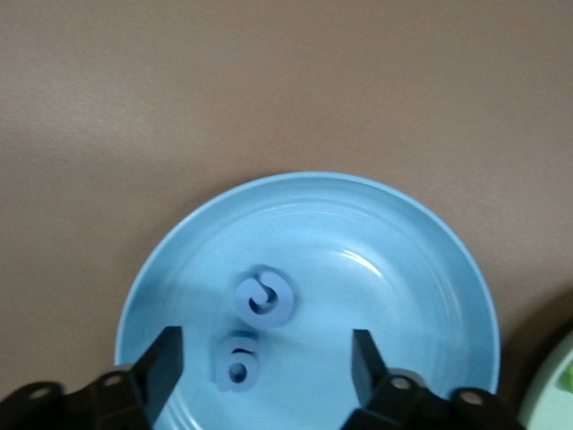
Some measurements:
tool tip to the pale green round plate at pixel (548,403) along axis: 0.03 m.
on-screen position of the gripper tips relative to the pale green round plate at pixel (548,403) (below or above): Above.
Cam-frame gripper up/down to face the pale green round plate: Down.
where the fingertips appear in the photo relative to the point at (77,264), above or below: Below.
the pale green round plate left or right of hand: Right.
